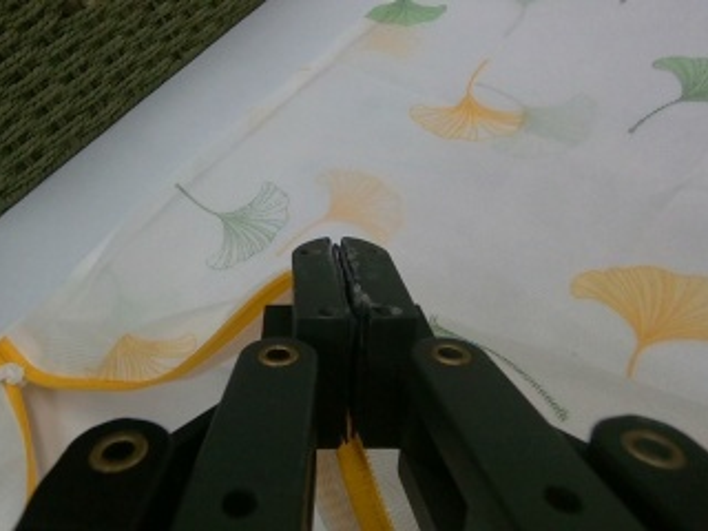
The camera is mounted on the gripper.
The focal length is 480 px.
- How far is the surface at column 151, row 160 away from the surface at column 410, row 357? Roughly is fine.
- roughly 258 mm
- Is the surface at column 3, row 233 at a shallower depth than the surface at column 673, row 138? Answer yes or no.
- no
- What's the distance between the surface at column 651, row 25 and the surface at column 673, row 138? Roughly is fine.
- roughly 80 mm
